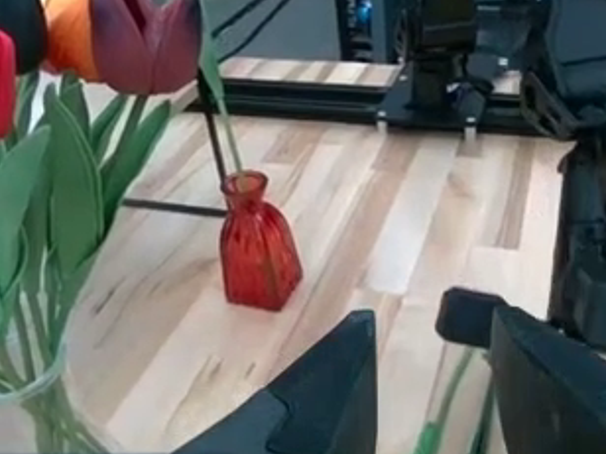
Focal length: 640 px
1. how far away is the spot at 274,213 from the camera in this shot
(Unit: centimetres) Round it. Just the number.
53
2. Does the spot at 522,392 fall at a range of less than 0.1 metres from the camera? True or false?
True.
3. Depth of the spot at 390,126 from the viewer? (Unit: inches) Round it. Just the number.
30
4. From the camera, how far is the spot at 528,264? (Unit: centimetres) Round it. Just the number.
55
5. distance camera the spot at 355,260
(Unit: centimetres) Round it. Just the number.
58
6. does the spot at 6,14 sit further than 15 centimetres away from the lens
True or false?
True.
